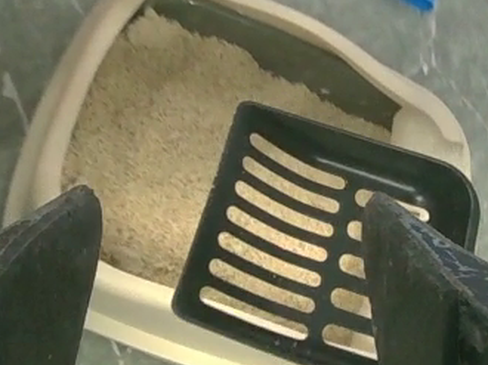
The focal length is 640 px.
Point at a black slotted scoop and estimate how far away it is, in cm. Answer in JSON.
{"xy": [272, 281], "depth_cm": 25.9}
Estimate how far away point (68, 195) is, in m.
0.132
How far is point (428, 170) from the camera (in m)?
0.282
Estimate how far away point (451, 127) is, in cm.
55.6
